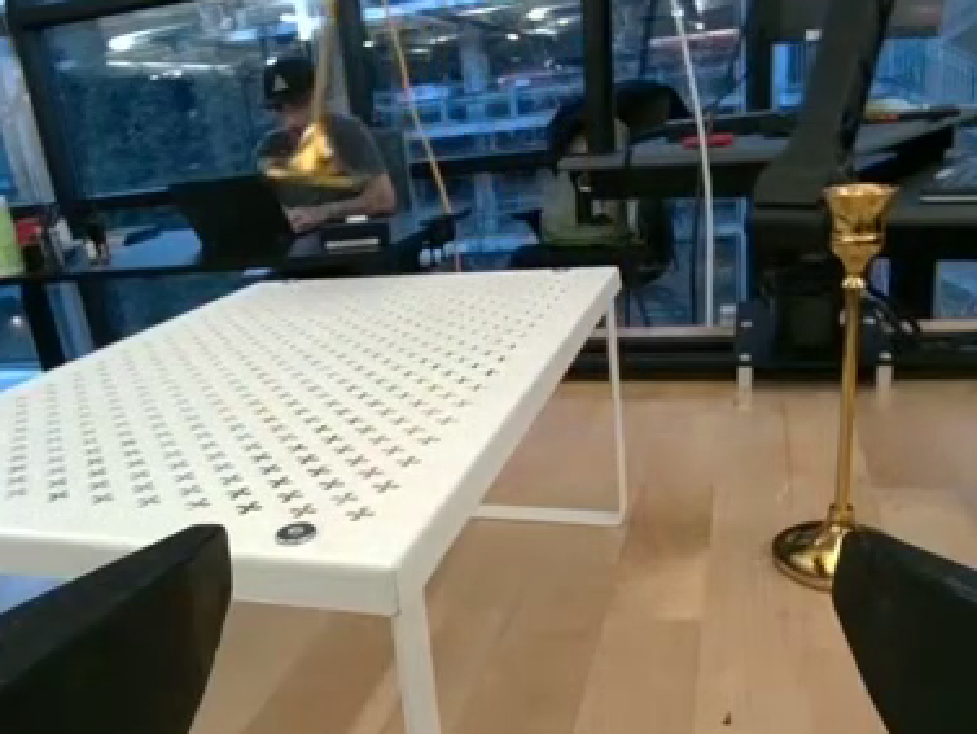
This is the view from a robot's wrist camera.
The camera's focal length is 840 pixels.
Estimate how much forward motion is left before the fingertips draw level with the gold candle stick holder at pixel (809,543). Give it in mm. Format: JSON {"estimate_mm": 307}
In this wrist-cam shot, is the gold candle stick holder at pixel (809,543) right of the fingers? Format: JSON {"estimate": true}
